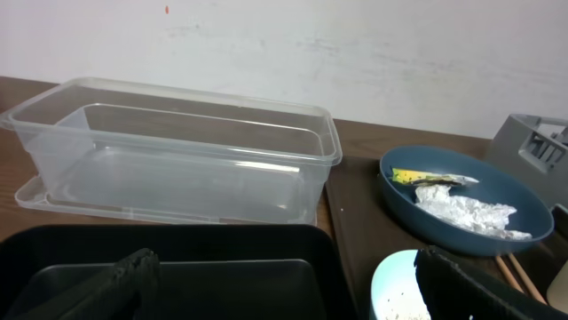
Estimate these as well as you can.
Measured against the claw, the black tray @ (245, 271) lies left.
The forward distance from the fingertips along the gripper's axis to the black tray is 0.13m.
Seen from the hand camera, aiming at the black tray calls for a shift down.
